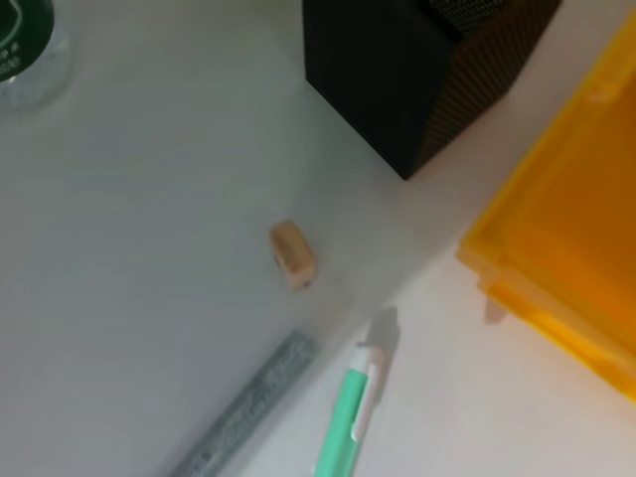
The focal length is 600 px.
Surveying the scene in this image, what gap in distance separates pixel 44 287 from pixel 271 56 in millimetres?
147

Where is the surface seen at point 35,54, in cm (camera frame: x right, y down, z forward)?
(-11.6, -7.5, 24.4)

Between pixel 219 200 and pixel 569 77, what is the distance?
178mm

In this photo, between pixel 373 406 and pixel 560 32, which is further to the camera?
pixel 560 32

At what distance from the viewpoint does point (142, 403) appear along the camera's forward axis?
24.7cm

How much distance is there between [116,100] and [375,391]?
177 mm

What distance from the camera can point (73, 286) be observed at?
0.259 metres

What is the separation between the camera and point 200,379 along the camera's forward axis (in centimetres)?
25.0

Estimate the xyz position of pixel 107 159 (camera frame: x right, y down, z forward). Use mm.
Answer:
(-98, -36, 275)

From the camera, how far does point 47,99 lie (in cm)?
27.6

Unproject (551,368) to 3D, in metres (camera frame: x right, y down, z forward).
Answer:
(0.096, 0.054, 0.256)

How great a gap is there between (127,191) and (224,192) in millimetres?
43

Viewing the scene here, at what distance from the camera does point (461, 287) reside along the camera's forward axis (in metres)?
0.264

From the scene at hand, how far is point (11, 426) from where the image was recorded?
24.4 cm

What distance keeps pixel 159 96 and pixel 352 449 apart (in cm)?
18.0

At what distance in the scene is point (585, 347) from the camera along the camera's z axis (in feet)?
0.716

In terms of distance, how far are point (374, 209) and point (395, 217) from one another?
0.033 ft

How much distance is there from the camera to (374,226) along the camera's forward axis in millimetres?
270

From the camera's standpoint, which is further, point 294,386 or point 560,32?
point 560,32

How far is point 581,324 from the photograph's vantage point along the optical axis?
19.1cm
